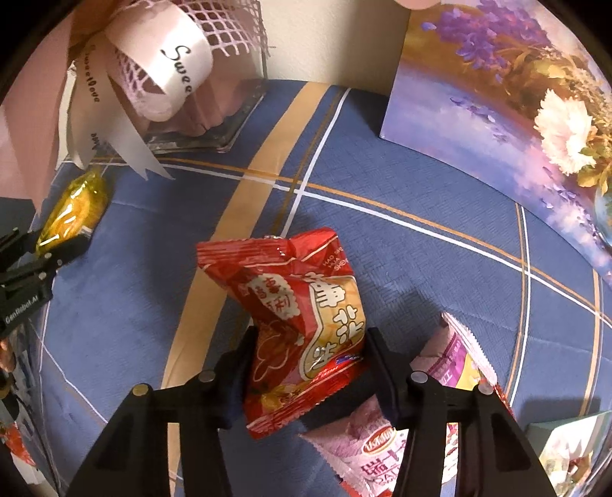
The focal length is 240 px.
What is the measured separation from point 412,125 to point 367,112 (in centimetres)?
5.4

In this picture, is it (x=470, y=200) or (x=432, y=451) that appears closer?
(x=432, y=451)

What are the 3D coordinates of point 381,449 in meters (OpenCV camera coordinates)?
(0.032, 0.080, 0.078)

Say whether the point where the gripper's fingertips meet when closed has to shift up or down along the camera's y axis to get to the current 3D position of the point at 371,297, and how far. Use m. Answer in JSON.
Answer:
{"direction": "up", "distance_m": 0.020}

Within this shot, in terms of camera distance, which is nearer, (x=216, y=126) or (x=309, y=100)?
(x=216, y=126)

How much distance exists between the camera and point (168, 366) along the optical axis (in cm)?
11.9

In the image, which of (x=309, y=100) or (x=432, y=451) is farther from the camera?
(x=309, y=100)

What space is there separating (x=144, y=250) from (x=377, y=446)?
18.8 centimetres

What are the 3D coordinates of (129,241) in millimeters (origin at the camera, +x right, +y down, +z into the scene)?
(-142, -22, 144)

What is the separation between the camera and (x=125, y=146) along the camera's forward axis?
0.318 ft

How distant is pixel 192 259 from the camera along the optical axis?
13.9 cm

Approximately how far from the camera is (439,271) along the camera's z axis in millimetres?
136

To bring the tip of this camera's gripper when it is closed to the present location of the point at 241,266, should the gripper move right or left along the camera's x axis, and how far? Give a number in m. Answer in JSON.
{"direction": "left", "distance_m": 0.026}

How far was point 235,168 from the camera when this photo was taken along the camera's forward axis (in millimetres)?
160

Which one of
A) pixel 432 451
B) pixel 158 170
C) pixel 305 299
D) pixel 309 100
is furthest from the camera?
pixel 309 100

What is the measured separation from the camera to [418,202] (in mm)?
150

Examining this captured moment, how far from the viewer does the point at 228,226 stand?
0.477 feet

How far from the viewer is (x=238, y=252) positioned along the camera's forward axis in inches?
3.39

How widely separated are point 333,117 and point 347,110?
1.9 centimetres

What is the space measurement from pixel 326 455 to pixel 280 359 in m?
0.058

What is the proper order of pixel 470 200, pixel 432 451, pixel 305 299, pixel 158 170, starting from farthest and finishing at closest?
pixel 470 200, pixel 158 170, pixel 305 299, pixel 432 451

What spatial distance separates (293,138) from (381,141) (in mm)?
72

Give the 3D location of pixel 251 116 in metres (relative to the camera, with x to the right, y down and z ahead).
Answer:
(-0.054, -0.141, 0.179)

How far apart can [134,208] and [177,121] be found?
0.080 metres

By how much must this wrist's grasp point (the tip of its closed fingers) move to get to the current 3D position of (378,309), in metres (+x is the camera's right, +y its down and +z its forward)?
(0.039, -0.013, 0.001)

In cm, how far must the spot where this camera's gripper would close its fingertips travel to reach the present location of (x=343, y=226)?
6.8

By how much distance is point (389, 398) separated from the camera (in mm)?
67
